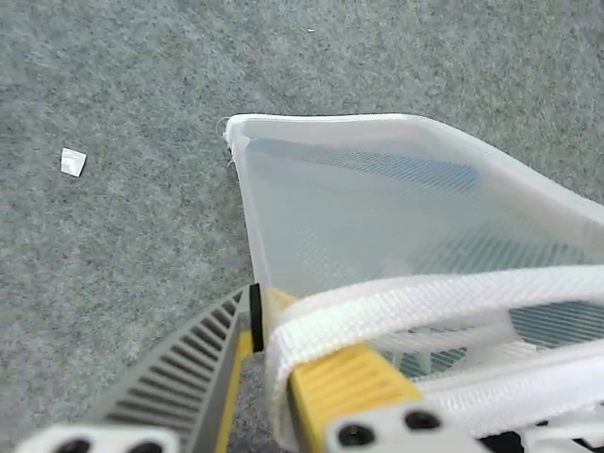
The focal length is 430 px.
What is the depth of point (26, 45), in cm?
25.0
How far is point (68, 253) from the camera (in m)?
0.251
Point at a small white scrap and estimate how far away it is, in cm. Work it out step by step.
Pixel: (72, 159)
Endpoints: (67, 172), (75, 151)
Span in the image = √((75 − 67)² + (172 − 151)²) = 22 px
True span ≈ 1.3 cm
Depth = focal length × true span ÷ span in the image = 430 × 1.3 ÷ 22 = 25.4 cm
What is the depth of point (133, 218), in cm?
25.9
